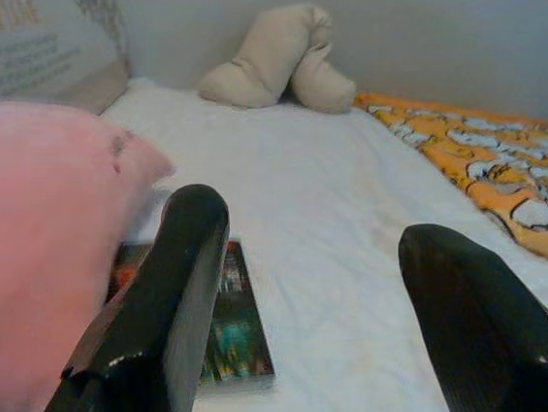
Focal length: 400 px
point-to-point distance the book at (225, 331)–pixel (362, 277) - 191 mm.
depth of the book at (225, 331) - 361 mm.
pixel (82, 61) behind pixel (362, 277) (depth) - 410 mm.
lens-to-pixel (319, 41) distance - 1189 mm.
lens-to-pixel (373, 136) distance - 1032 mm.
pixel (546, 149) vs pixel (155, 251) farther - Pixel (546, 149).
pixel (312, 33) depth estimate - 1166 mm.
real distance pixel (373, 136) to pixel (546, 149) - 545 mm.
